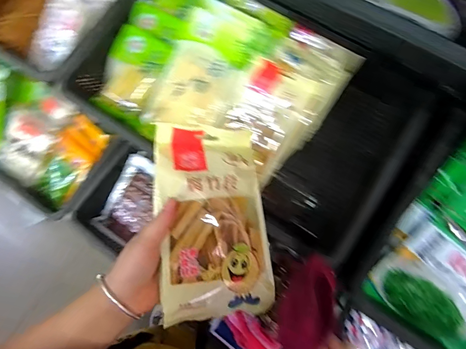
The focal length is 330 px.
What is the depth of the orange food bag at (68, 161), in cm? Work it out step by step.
Endpoints: (95, 123), (43, 197)
Physical size ≈ 22.7 cm
Size in pixels = √((95 − 43)² + (197 − 123)²) = 90 px
Depth = focal length × physical size / size in pixels = 330 × 22.7 / 90 = 83.2 cm
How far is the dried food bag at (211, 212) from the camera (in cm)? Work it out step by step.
Endpoints: (203, 125), (217, 318)
Physical size ≈ 21.6 cm
Size in pixels = √((217 − 203)² + (318 − 125)²) = 194 px
Depth = focal length × physical size / size in pixels = 330 × 21.6 / 194 = 36.7 cm
